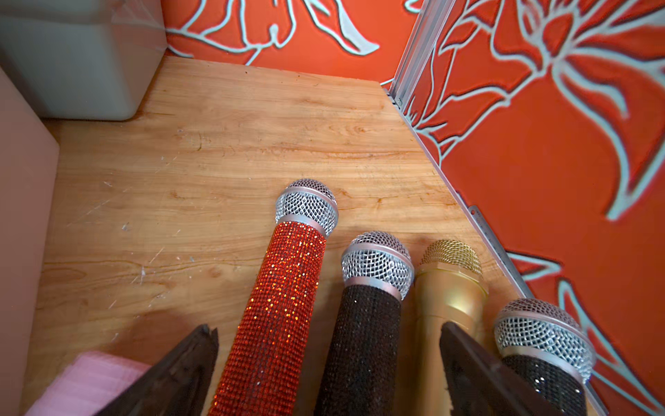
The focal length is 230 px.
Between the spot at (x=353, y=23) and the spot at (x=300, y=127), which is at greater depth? spot at (x=353, y=23)
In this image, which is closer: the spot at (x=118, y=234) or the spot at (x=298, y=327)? spot at (x=298, y=327)
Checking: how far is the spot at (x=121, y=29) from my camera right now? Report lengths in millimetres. 208
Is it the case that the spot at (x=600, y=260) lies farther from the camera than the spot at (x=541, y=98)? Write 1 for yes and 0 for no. 0
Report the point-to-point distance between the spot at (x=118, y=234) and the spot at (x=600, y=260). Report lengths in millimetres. 423
